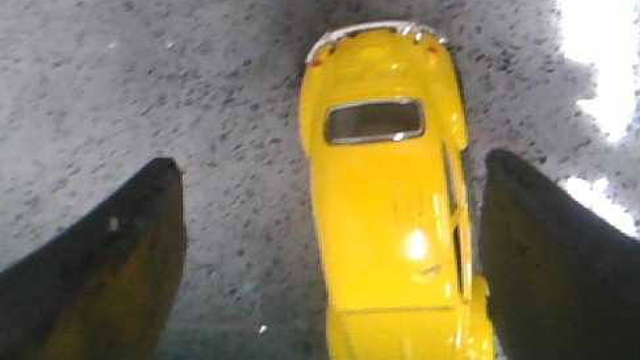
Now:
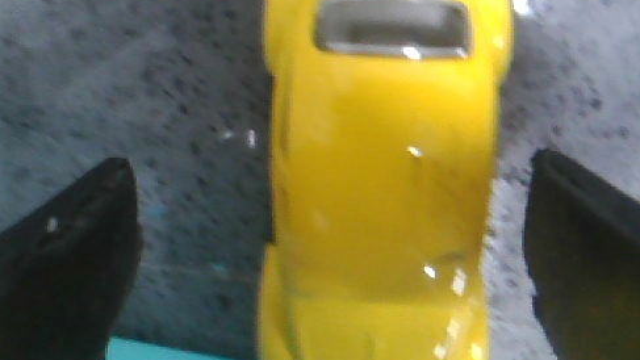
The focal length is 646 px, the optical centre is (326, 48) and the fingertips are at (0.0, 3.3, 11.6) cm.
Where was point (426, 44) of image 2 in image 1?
[398, 129]
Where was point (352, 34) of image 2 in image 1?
[350, 131]
